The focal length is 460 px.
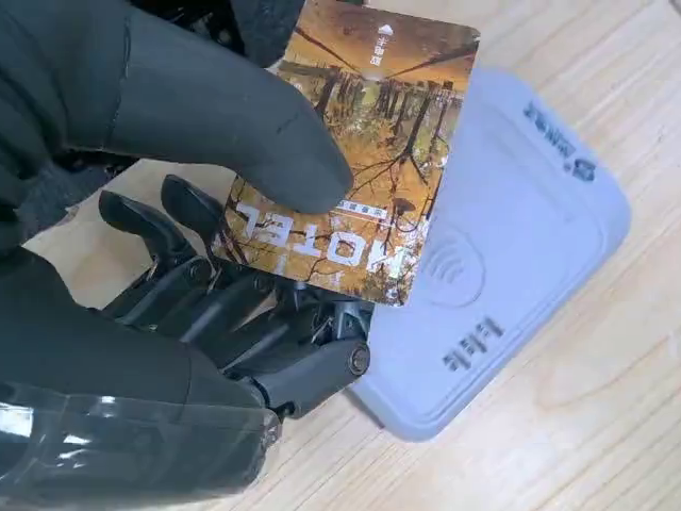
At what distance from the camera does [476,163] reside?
0.608 ft

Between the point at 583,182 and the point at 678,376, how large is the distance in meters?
0.09

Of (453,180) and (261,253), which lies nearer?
(261,253)

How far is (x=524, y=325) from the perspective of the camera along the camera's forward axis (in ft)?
0.59

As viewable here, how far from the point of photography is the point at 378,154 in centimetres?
12.6

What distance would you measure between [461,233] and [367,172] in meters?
0.07

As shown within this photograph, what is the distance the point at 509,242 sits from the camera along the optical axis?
0.602ft

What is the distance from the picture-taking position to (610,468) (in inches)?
7.30

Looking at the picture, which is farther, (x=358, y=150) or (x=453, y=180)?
(x=453, y=180)

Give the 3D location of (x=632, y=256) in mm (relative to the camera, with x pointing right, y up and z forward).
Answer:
(124, 0, 195)

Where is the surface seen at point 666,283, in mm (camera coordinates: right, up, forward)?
(139, -12, 196)

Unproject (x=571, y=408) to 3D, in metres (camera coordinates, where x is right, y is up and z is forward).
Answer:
(0.094, -0.062, 0.186)

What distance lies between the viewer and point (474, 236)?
0.597ft

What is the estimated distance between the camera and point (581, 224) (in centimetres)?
18.8

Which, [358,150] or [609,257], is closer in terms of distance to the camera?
[358,150]

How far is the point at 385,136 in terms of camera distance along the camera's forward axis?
126 millimetres

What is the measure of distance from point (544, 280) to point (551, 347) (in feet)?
0.09

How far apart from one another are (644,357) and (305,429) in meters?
0.14

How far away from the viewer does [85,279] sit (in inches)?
7.16

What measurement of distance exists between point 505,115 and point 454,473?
0.14m

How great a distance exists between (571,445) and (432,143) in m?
0.14
